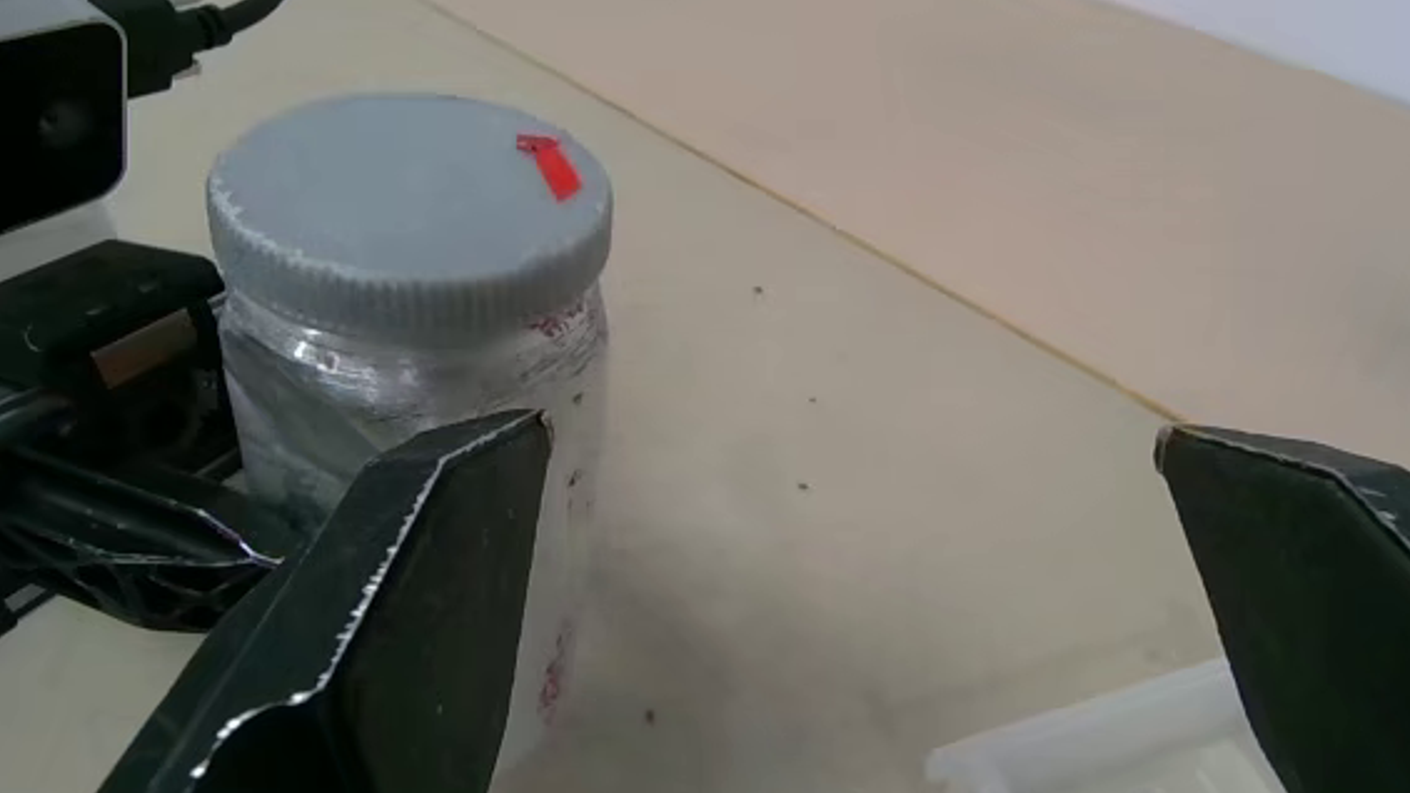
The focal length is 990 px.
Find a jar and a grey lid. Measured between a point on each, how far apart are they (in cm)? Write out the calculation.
Jar: at (410, 243), depth ≈ 12.7 cm
Grey lid: at (365, 213), depth ≈ 13.1 cm
Gap across the image ≈ 0.9 cm
Depth gap = 13.1 − 12.7 = 0.4 cm
Total distance = √(gap across the image² + depth gap²) = √(0.9² + 0.4²) = 1.0 cm
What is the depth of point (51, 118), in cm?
16.0
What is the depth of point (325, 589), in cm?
6.4
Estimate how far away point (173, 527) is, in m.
0.145
